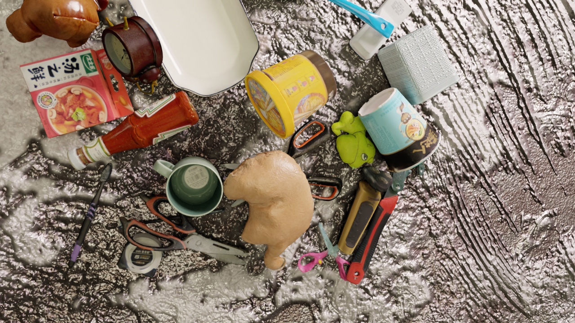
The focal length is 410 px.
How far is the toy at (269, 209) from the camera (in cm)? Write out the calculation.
Edge pixels: (242, 161), (283, 266)
True size: about 19.3 cm
Size in the image = sqrt((283 - 242)^2 + (266 - 161)^2) = 113 px
Depth = focal length * true size / size in the image = 410 * 19.3 / 113 = 70.0 cm
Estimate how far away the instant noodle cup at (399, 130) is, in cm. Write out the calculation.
Edge pixels: (379, 92), (420, 163)
True size: about 14.4 cm
Size in the image = sqrt((420 - 379)^2 + (163 - 92)^2) = 82 px
Depth = focal length * true size / size in the image = 410 * 14.4 / 82 = 72.0 cm
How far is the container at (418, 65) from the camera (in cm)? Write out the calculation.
Edge pixels: (401, 37), (433, 96)
True size: about 11.9 cm
Size in the image = sqrt((433 - 401)^2 + (96 - 37)^2) = 67 px
Depth = focal length * true size / size in the image = 410 * 11.9 / 67 = 72.8 cm
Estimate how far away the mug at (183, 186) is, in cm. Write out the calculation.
Edge pixels: (153, 169), (217, 169)
True size: about 10.1 cm
Size in the image = 217 - 153 = 64 px
Depth = focal length * true size / size in the image = 410 * 10.1 / 64 = 64.7 cm
